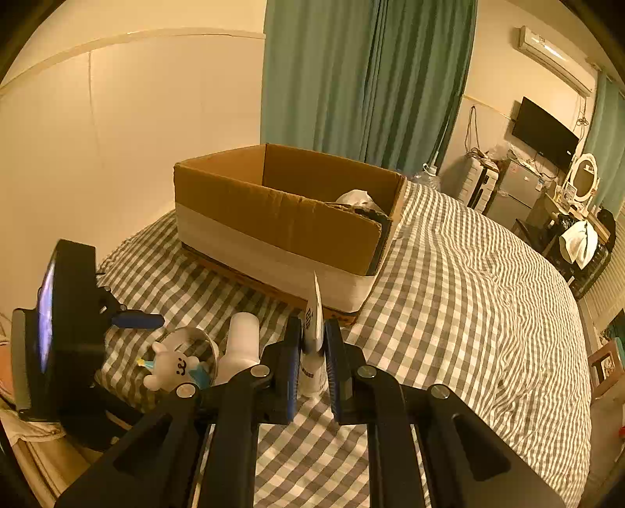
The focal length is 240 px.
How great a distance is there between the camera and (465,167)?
1713 millimetres

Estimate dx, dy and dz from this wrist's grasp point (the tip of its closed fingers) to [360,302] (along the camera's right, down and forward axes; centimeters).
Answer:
(3.8, -0.3, 6.5)

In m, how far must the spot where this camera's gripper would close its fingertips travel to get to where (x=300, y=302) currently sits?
0.083

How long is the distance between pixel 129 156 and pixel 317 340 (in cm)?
72.1

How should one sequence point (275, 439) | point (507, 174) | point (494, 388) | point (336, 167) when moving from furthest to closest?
point (507, 174), point (336, 167), point (494, 388), point (275, 439)

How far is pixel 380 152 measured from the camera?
7.516ft

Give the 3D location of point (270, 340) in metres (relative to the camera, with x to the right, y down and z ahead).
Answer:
(-0.041, 0.076, 0.225)

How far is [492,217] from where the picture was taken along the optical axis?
1.647 meters

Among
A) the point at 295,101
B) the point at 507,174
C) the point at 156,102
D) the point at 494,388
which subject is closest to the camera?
the point at 494,388

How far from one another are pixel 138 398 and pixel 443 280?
36.2cm

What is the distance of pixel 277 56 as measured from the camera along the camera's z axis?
0.834 metres

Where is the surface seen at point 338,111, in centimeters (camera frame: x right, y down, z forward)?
(19.8, -118.5, 162.6)

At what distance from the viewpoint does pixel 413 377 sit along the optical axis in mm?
184

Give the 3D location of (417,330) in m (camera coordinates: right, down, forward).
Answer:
(0.103, 0.067, 0.215)

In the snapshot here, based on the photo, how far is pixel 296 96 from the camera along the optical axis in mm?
1137

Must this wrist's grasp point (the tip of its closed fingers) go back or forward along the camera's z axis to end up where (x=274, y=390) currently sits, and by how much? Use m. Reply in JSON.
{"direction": "back", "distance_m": 0.060}

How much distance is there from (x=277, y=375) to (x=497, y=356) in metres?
0.268

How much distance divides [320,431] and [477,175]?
6.783ft

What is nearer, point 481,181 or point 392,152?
point 481,181

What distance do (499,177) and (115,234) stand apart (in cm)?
242.5

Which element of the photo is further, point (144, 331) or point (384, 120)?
point (384, 120)

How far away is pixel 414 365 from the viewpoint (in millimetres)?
191

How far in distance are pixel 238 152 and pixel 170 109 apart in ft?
1.713

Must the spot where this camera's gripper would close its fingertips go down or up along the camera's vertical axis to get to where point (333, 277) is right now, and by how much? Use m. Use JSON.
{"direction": "up", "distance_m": 0.025}

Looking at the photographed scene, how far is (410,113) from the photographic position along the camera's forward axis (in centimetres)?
189.3

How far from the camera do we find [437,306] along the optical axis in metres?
0.232
